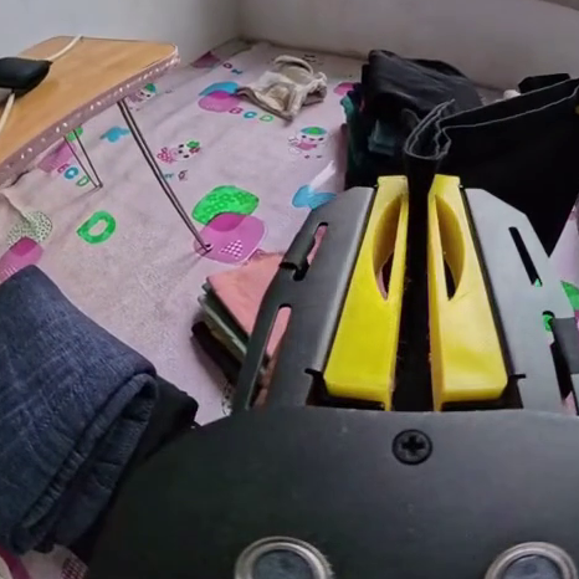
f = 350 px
1. i need the depth for point (342, 387)
(Unit: m)
0.070 meters
2. I want to know how far point (352, 421) is from the camera. (Unit: m)
0.059 meters
3. What's the depth to point (446, 439)? (Unit: m)
0.052 meters
4. What is the depth value of point (347, 390)? (Unit: m)
0.070 meters
5. Depth estimate for point (331, 379), please. (Unit: m)
0.072 meters
6. If I'm looking through this camera, how far away is point (261, 436)? (Unit: m)
0.061 meters
7. Is point (329, 329) more than 0.1 meters from where the picture was taken? Reply YES or NO.
NO
